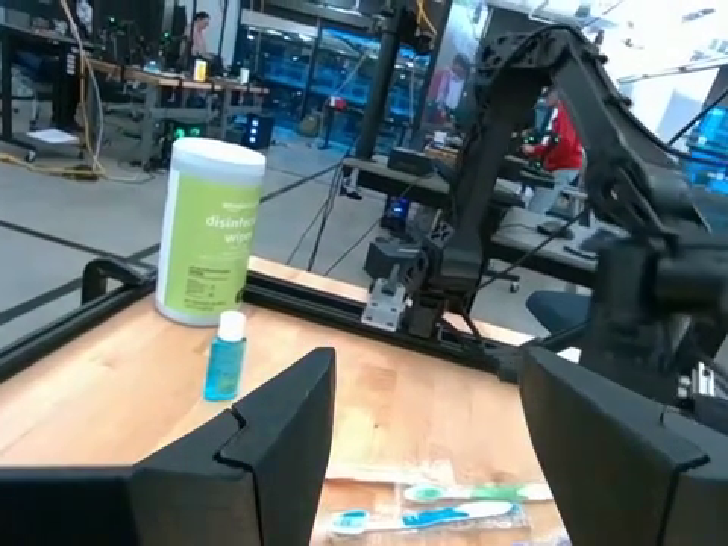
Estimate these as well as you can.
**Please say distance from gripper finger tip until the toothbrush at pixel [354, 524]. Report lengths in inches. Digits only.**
12.9

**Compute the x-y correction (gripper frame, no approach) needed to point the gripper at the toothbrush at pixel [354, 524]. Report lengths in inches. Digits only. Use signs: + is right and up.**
(-1.2, -10.2)

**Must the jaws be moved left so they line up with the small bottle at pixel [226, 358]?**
yes

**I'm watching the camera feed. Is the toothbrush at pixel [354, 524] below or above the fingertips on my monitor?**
below

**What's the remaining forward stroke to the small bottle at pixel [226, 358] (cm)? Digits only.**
31.7

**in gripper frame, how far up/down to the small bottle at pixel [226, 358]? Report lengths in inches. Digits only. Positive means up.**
-7.0

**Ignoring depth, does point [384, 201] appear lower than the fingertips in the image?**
no

